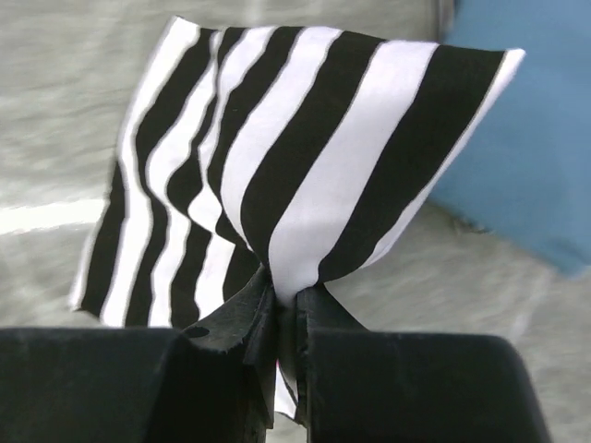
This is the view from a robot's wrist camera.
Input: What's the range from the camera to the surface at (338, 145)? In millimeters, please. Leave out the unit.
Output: 134
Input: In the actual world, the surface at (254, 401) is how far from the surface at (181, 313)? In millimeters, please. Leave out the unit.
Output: 168
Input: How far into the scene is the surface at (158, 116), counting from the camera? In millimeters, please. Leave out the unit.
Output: 230
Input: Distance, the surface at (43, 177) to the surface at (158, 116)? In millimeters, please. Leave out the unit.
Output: 86
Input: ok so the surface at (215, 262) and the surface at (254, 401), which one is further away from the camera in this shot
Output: surface at (215, 262)
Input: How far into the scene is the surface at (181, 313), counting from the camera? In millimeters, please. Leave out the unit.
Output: 220
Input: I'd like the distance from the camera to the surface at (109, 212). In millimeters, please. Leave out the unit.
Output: 240
